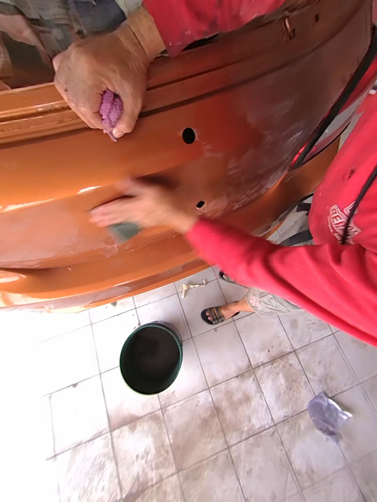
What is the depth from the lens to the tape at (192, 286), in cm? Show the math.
Opposite edges: (181, 296), (206, 281)
True span parallel to the image plane ≈ 20.8 cm
Span in pixels = √((206 - 181)² + (296 - 281)²) = 29 px
Focal length ≈ 170 px
Distance = focal length · true span / span in pixels = 170 · 20.8 / 29 = 121.9 cm
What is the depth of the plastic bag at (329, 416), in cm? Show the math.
Opposite edges: (309, 401), (341, 426)
True span parallel to the image plane ≈ 24.2 cm
Span in pixels = √((341 - 309)² + (426 - 401)²) = 41 px
Distance = focal length · true span / span in pixels = 170 · 24.2 / 41 = 100.3 cm
